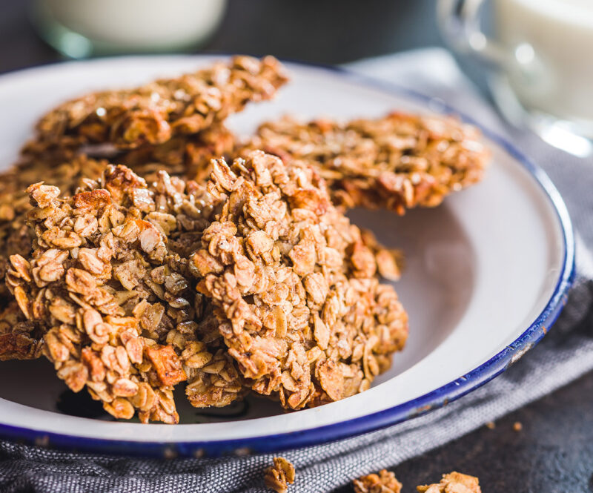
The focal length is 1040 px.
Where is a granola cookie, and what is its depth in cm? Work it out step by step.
Pixel: (122, 292)
Edges: (87, 183), (169, 421)
Apparent size = √((169 − 87)² + (421 − 183)²) = 252 px
True size ≈ 6.6 cm
Distance = focal length × true size ÷ apparent size = 1040 × 6.6 ÷ 252 = 27.2 cm
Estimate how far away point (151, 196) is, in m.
0.291
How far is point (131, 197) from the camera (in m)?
0.286
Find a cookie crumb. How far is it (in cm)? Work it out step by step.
Pixel: (453, 484)
Edges: (416, 488), (479, 482)
Apparent size = √((479 − 416)² + (488 − 482)²) = 63 px
True size ≈ 1.8 cm
Distance = focal length × true size ÷ apparent size = 1040 × 1.8 ÷ 63 = 29.7 cm
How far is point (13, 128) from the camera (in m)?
0.368
